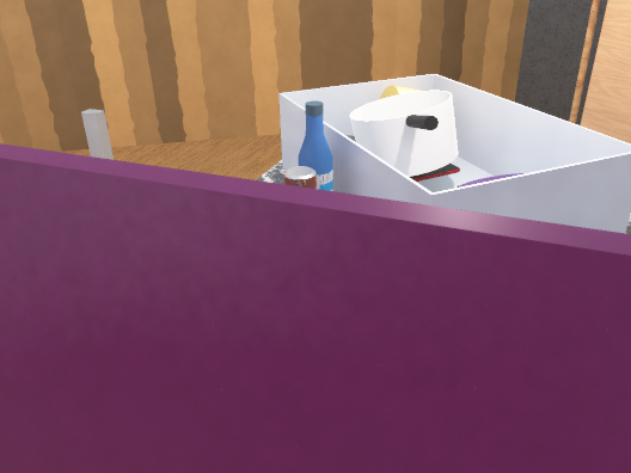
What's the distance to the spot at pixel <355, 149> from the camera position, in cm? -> Somewhere near 97.3 centimeters.
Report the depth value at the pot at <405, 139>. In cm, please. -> Approximately 106.4 centimeters.
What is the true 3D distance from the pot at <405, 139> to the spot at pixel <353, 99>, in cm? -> Roughly 32.2 centimeters.
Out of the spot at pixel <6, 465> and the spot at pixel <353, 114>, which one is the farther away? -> I think the spot at pixel <353, 114>.
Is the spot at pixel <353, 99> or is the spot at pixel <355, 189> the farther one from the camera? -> It's the spot at pixel <353, 99>.
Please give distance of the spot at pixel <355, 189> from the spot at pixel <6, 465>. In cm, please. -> It's about 65.5 centimeters.
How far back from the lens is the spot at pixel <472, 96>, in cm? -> Estimated at 128.3 centimeters.
